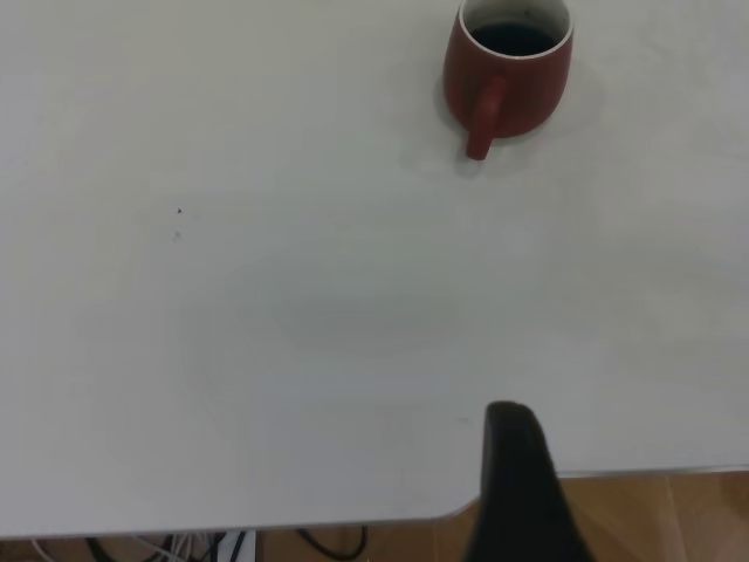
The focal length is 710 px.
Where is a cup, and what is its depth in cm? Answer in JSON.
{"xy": [509, 76], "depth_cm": 50.9}
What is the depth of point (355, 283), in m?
0.524
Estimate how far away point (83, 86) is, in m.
0.601
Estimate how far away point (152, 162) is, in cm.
56.9
